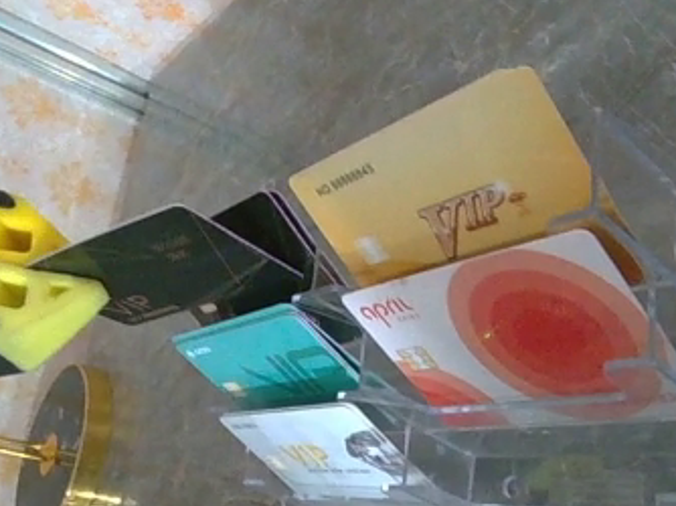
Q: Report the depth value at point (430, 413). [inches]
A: 9
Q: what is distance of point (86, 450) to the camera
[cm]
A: 59
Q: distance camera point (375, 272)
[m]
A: 0.23
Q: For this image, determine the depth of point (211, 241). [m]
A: 0.24
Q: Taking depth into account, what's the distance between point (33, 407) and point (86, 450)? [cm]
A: 20
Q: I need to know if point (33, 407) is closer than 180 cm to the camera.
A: yes
